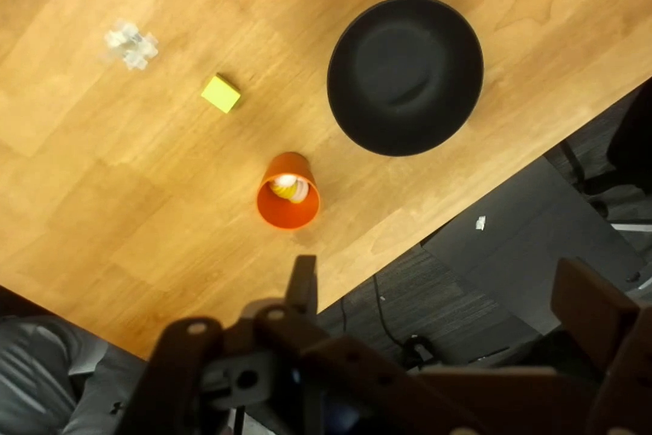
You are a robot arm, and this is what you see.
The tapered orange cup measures 8 cm across.
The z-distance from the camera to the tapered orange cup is 56 cm.
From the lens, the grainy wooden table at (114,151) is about 56 cm away.
